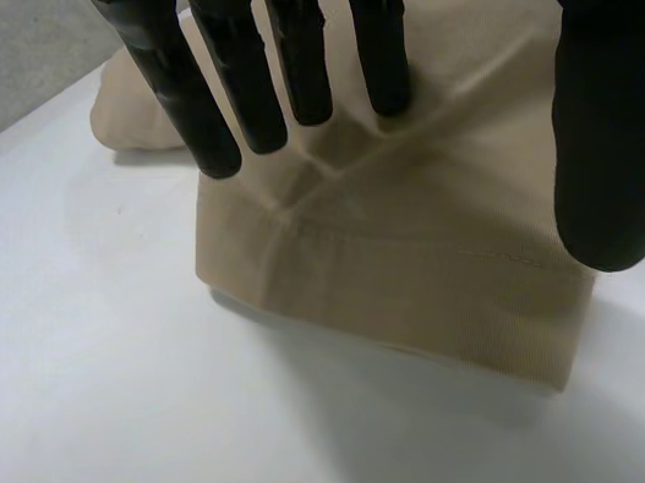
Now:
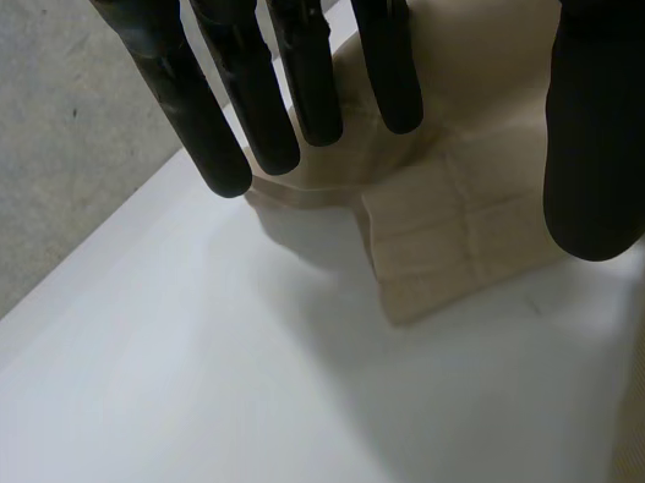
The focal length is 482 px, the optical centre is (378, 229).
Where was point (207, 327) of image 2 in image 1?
out of view
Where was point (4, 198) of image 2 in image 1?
out of view
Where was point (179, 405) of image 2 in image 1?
out of view
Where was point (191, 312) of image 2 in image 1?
out of view
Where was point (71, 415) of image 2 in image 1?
out of view
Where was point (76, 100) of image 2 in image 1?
out of view
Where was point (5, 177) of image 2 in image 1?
out of view
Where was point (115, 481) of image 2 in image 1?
out of view
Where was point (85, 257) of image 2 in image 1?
out of view
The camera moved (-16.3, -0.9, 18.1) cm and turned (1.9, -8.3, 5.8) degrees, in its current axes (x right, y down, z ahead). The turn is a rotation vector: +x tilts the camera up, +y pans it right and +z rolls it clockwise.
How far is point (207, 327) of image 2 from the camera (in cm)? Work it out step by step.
Match in image 1: out of view, so can't triangulate
Depth ≈ 24.0 cm
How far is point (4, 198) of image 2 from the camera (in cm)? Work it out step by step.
Match in image 1: out of view, so can't triangulate
Depth ≈ 49.2 cm
